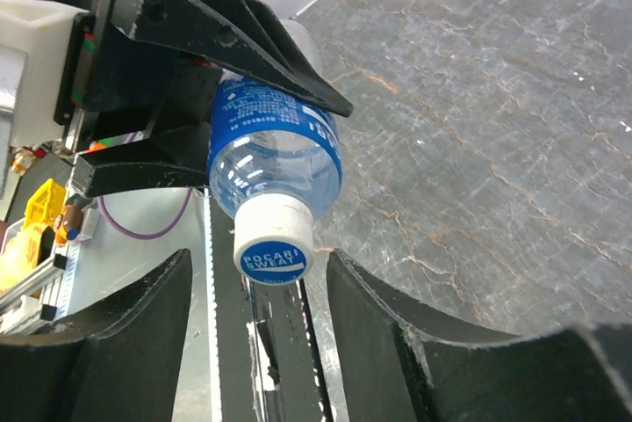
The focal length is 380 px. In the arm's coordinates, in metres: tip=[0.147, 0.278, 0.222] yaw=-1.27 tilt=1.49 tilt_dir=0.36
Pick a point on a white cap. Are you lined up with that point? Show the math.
White cap: pixel (274, 220)
Going straight down, the gripper lands at: (259, 254)
Error right in the image ≈ 0.017 m
Error up in the image ≈ 0.002 m
Image right, in the arm's axes = (cos(yaw), sin(yaw)) = (cos(-1.27), sin(-1.27)) = (0.296, -0.955)
Image up, in the arm's axes = (-sin(yaw), cos(yaw)) = (0.955, 0.296)
Move = error right * image right + error up * image up = 0.017 * (0.296, -0.955) + 0.002 * (0.955, 0.296) = (0.007, -0.016) m
Goal = tip + move = (0.147, 0.278) + (0.007, -0.016) = (0.154, 0.262) m
Distance to move = sqrt(0.007^2 + (-0.016)^2) = 0.017 m
Lined up (within 0.02 m)? 0.017 < 0.02, so yes
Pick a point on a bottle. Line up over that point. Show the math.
Bottle: pixel (274, 156)
Going straight down, the gripper lands at: (259, 254)
Error right in the image ≈ 0.017 m
Error up in the image ≈ 0.034 m
Image right, in the arm's axes = (cos(yaw), sin(yaw)) = (cos(-1.27), sin(-1.27)) = (0.296, -0.955)
Image up, in the arm's axes = (-sin(yaw), cos(yaw)) = (0.955, 0.296)
Move = error right * image right + error up * image up = 0.017 * (0.296, -0.955) + 0.034 * (0.955, 0.296) = (0.038, -0.006) m
Goal = tip + move = (0.147, 0.278) + (0.038, -0.006) = (0.185, 0.272) m
Distance to move = sqrt(0.038^2 + (-0.006)^2) = 0.038 m
Lined up before moving (within 0.02 m)? 0.038 >= 0.02, so no
